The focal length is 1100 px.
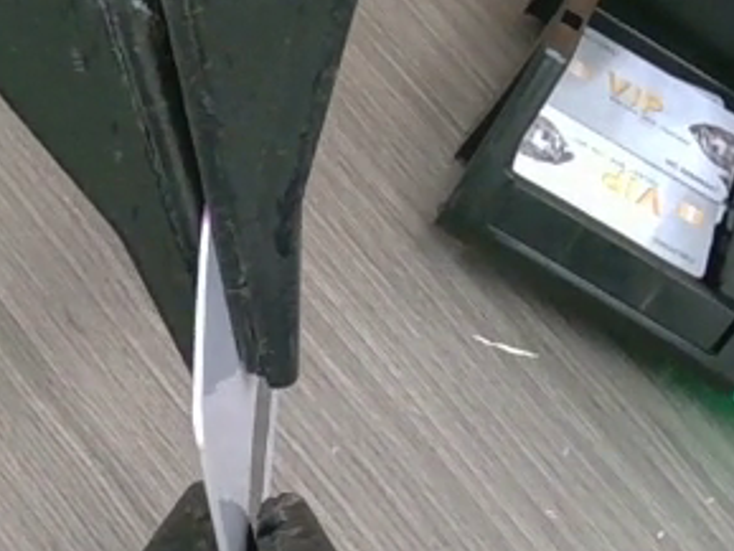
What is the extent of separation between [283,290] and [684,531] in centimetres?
29.5

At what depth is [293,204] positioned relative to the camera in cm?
12.4

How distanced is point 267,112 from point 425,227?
298mm

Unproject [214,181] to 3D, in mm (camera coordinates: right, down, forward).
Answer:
(-17, -10, 120)

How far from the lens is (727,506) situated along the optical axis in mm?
398

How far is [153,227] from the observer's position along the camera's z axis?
0.408 ft

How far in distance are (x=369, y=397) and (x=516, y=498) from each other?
0.06 m

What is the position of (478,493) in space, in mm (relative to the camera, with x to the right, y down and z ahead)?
(36, 73, 363)

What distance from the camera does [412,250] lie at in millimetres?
402

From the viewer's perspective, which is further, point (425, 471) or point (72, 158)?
point (425, 471)

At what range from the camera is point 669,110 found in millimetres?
474

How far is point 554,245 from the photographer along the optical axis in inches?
14.98

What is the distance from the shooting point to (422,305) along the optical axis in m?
0.39

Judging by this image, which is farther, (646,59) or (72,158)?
(646,59)

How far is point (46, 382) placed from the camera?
1.068 feet

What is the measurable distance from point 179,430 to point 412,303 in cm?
10.0

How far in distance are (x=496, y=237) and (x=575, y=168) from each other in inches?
3.02

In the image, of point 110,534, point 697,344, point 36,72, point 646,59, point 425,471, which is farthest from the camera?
point 646,59

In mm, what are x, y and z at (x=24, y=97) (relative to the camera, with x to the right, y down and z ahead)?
(-35, -18, 113)

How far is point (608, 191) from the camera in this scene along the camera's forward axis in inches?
17.30

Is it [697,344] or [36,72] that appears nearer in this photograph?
[36,72]

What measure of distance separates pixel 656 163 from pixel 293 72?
366 millimetres

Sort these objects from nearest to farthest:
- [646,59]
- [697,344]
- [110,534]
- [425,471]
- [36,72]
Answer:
[36,72], [110,534], [425,471], [697,344], [646,59]
